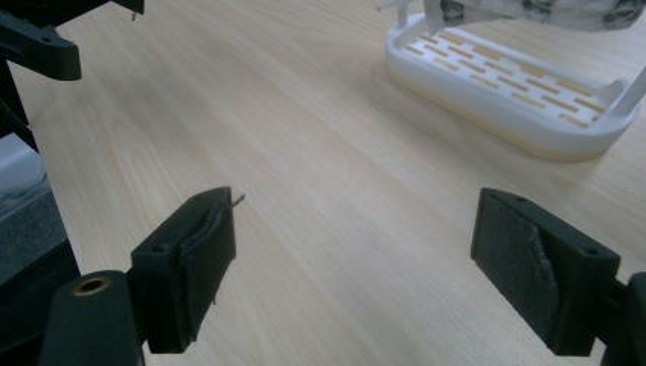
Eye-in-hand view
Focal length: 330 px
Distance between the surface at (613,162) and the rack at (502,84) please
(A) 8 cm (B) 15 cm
A

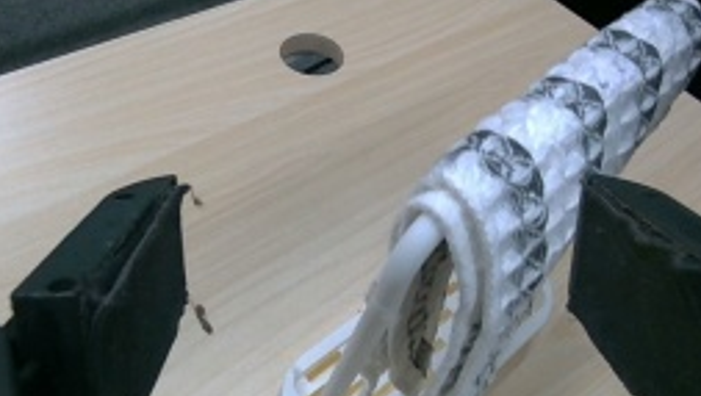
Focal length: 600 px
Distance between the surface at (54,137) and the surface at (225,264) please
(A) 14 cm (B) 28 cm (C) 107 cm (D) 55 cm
A

